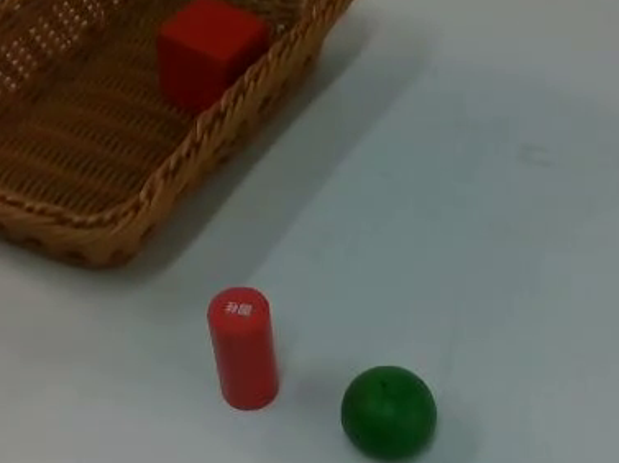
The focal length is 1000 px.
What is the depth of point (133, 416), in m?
0.486
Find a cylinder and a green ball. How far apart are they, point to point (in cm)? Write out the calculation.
Cylinder: at (238, 314), depth ≈ 44.4 cm
Green ball: at (388, 404), depth ≈ 43.9 cm
Gap in the image plane ≈ 7.7 cm
Depth gap = 44.4 − 43.9 = 0.5 cm
Total distance = √(gap in the image plane² + depth gap²) = √(7.7² + 0.5²) = 7.7 cm
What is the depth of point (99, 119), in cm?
62.1
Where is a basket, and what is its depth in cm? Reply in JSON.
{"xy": [30, 125], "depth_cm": 61.9}
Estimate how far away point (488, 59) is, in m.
0.665
